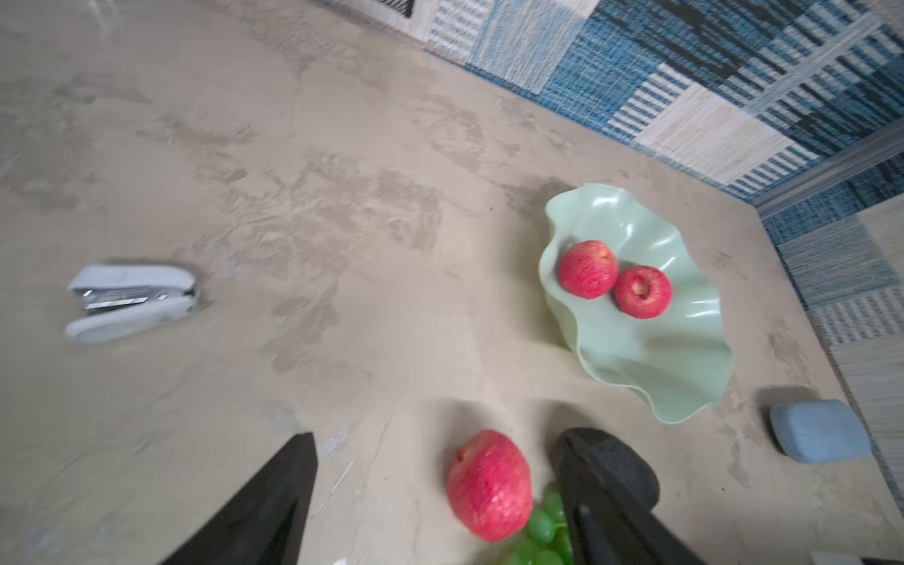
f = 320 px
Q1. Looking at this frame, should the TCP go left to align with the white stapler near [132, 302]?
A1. yes

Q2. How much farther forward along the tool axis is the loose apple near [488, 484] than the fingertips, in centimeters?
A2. 5.8 centimeters

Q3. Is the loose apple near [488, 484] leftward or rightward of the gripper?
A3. right

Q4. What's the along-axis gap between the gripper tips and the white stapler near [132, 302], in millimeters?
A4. 104 millimeters

